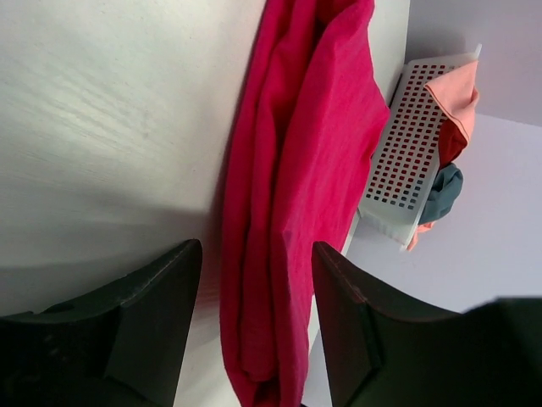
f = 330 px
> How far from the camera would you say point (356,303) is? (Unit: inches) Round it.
Roughly 3 in from the viewpoint.
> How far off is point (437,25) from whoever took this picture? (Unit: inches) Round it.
About 21 in from the camera.
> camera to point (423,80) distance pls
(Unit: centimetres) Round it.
That's 53 cm.
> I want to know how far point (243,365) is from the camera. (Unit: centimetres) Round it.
Maybe 15 cm.
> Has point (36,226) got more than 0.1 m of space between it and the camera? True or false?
False
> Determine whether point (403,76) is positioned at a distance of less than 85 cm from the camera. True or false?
True
